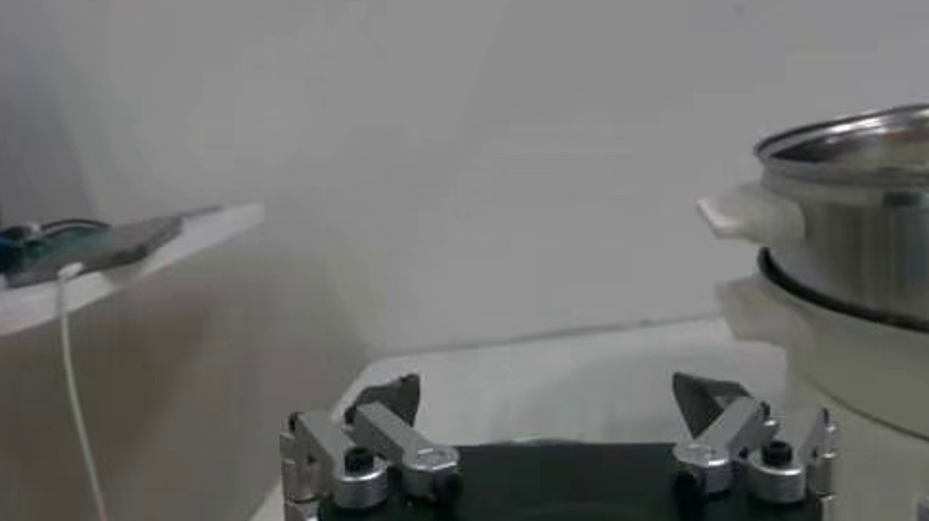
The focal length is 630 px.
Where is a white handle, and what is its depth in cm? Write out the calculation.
Location: (753, 215)
Opposite edges: (702, 213), (801, 213)
Span in the image = 801 − 702 = 99 px
Actual span ≈ 5.4 cm
Distance = focal length × actual span ÷ span in the image = 630 × 5.4 ÷ 99 = 34.4 cm
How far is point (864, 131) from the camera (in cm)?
45.5
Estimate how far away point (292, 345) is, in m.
0.784
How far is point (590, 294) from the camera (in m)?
0.727
